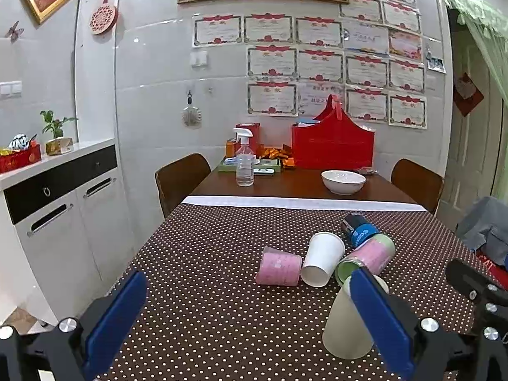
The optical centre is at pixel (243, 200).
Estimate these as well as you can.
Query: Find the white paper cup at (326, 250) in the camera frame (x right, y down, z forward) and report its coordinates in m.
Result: [0.144, 0.092, 0.437]
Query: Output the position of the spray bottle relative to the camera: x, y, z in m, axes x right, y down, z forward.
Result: [-0.002, -0.160, 0.950]
